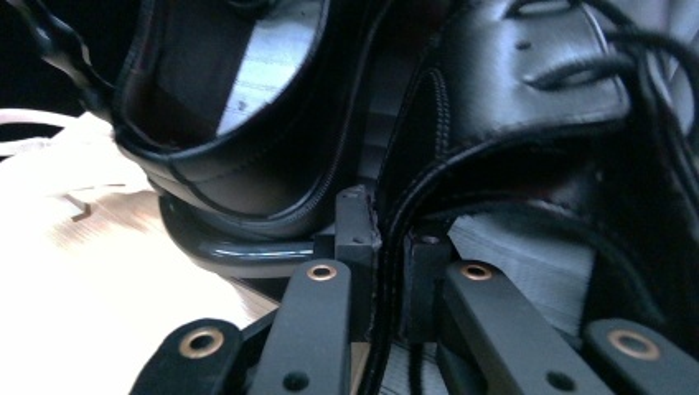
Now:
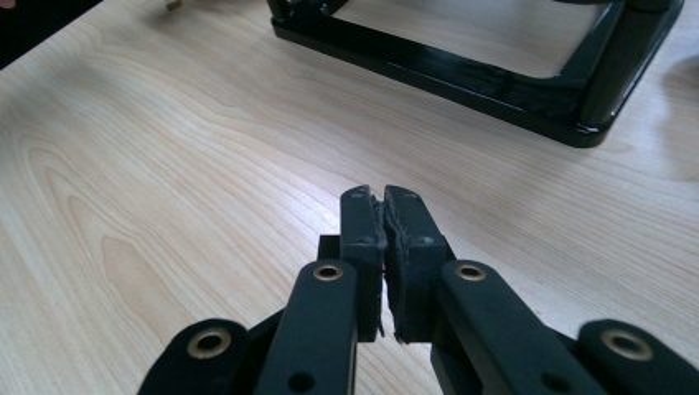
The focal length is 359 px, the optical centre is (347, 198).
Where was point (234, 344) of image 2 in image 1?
on the gripper
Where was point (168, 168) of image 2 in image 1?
out of view
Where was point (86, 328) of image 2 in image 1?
out of view
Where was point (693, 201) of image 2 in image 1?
out of view
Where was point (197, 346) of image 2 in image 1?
on the gripper
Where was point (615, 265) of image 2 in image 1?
out of view
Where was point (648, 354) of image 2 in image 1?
on the gripper
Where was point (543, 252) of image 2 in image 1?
out of view
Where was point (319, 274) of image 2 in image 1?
on the gripper
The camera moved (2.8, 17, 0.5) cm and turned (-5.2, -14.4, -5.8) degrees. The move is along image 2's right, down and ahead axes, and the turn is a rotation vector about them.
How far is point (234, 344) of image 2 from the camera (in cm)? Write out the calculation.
Same point in image 1: it moves with the camera, so can't triangulate
Estimated depth ~ 5.7 cm
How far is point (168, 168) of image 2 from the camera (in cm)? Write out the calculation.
Same point in image 1: out of view, so can't triangulate
Estimated depth ~ 25.7 cm
